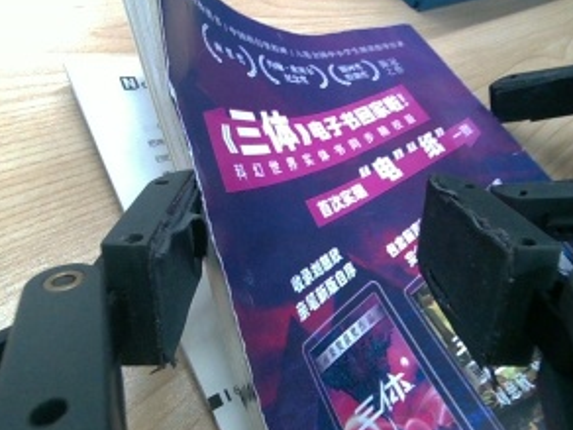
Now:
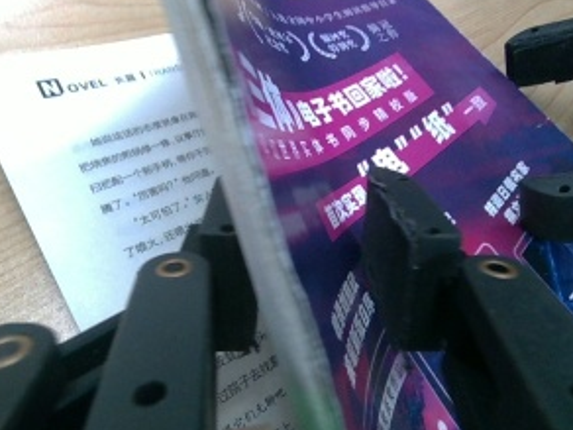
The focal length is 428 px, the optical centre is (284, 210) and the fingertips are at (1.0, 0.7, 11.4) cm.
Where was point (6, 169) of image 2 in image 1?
[95, 138]
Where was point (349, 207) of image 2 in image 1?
[347, 200]
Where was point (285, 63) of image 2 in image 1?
[302, 93]
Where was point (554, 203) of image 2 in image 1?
[514, 203]
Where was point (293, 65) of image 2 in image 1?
[311, 93]
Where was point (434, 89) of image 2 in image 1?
[430, 115]
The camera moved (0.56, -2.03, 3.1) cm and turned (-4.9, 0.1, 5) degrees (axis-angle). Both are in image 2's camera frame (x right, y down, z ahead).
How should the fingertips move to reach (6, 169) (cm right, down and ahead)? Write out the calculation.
Match in image 1: (95, 138)
Lens distortion: small
With the camera's turn undone = (95, 138) rotated by (4.9, -0.1, -5) degrees = (84, 117)
Parallax in x = 84 - 6 = 78 px
Pixels from centre = 84 - 284 = -200 px
Depth = (focal length · move right - pixels from centre · move ahead) / parallax = (428 · 0.56 - (-200) · 3.1) / 78 = (239.68 - (-620)) / 78 = 859.68 / 78 = 11.0 cm
Right of the camera = (x - centre x) · depth / focal length = (6 - 284) · 11.0 / 428 = -7.1 cm
Down from the camera = (y - centre y) · depth / focal length = (169 - 210) · 11.0 / 428 = -1.1 cm
Offset = (right, down, depth) - fingertips = (-7.1, -1.1, 11.0) - (1.0, 0.7, 11.4) = (-8.1, -1.8, -0.4) cm
Between the fingers? no
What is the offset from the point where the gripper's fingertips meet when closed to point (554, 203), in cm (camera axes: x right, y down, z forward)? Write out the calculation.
Match in image 1: (514, 203)
Lens distortion: small
With the camera's turn undone = (514, 203) rotated by (4.9, -0.1, -5) degrees = (512, 146)
Parallax in y = 146 - 203 = -57 px
Pixels from centre = 146 - 210 = -64 px
Depth = (focal length · move down - pixels from centre · move ahead) / parallax = (428 · (-2.03) - (-64) · 3.1) / (-57) = (-868.84 - (-198.4)) / (-57) = -670.44 / (-57) = 11.8 cm
Right of the camera = (x - centre x) · depth / focal length = (554 - 284) · 11.8 / 428 = 7.4 cm
Down from the camera = (y - centre y) · depth / focal length = (203 - 210) · 11.8 / 428 = -0.2 cm
Offset = (right, down, depth) - fingertips = (7.4, -0.2, 11.8) - (1.0, 0.7, 11.4) = (6.4, -0.9, 0.4) cm
Between the fingers? no
